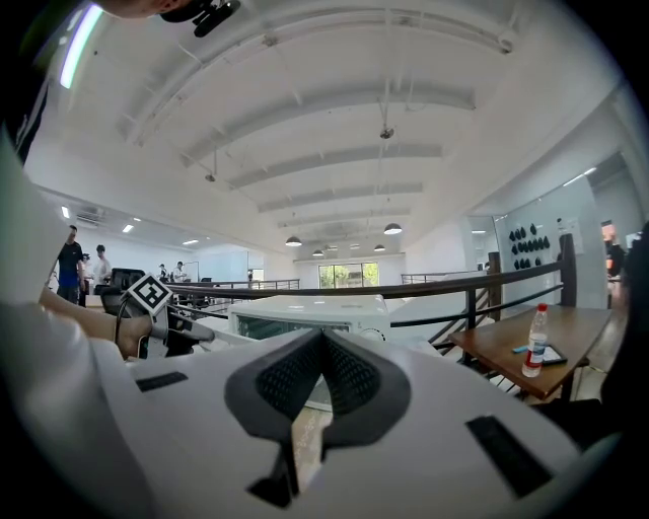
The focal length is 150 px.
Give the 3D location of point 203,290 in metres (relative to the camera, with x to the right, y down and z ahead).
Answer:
(-1.110, 0.303, 1.151)

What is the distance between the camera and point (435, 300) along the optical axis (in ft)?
6.32

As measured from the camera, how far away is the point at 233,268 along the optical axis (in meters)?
5.33

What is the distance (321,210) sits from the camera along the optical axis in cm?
535.1

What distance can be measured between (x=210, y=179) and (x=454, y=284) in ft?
11.73

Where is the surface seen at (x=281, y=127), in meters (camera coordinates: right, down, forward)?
(-0.800, -2.344, 2.205)

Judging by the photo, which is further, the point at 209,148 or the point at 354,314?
the point at 209,148

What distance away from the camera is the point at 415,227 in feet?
16.92

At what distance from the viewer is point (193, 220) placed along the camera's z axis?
2944 millimetres

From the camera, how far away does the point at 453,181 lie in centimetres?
264.1

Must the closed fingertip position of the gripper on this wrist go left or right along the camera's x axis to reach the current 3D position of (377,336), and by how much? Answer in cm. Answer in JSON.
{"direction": "right", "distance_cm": 10.8}

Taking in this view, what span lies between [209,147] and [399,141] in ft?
12.48

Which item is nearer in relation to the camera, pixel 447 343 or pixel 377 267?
pixel 447 343

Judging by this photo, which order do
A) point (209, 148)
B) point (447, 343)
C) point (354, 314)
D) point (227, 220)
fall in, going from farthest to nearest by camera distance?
point (227, 220), point (209, 148), point (447, 343), point (354, 314)

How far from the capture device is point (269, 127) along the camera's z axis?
197.8 cm

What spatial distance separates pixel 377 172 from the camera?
361.4cm

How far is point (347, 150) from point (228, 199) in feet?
11.58

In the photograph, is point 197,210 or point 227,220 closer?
point 197,210

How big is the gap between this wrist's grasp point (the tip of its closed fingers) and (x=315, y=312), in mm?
221

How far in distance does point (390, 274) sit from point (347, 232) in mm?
2719

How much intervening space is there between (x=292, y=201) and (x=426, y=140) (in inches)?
159.61

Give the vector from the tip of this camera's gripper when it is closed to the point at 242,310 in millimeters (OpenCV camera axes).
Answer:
(-219, 93, 267)

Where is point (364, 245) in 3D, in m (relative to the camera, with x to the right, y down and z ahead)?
(1.751, -0.508, 6.766)

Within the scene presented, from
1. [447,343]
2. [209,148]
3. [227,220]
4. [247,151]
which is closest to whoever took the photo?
[447,343]

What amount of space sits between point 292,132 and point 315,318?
3286 mm

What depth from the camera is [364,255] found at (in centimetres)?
666.4

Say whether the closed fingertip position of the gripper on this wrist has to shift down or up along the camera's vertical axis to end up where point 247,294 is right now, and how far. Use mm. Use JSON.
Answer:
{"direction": "down", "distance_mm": 224}
